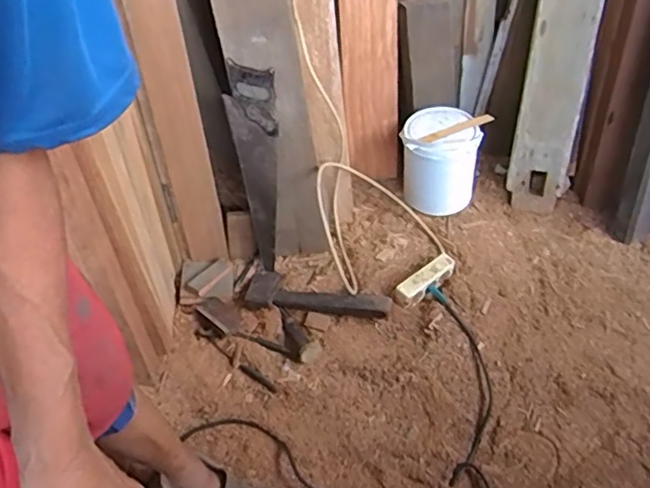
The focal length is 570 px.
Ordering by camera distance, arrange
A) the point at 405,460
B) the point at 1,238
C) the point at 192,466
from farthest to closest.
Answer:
the point at 405,460, the point at 192,466, the point at 1,238

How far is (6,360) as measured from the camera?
1.268ft

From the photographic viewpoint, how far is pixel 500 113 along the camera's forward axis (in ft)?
4.758

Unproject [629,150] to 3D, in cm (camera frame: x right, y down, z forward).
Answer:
(70.6, -21.7, 128.3)

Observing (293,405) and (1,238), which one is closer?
(1,238)

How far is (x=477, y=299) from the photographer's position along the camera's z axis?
1.226 meters

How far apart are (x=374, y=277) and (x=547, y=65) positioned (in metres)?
0.612

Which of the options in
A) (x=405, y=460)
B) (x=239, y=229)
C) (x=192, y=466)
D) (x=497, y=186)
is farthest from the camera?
(x=497, y=186)

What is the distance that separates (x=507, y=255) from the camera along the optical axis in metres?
1.320

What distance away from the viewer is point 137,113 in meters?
1.081

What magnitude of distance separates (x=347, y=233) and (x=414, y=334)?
0.297 metres

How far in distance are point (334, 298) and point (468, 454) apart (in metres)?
0.410

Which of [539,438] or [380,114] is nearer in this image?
[539,438]

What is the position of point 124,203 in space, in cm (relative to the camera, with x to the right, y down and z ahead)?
(-35.5, -7.2, 103.4)

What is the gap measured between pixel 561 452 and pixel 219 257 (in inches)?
32.93

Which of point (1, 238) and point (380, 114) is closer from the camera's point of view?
point (1, 238)

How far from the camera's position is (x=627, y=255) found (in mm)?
1325

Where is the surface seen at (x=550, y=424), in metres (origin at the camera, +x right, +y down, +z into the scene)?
(0.452, 0.363, 1.121)

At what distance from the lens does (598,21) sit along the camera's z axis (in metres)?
1.194

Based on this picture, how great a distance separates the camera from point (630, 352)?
3.882 feet

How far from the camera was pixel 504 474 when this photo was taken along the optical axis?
1081 mm

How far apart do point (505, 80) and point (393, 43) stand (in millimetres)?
342

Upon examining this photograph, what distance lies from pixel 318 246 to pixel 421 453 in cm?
48.2
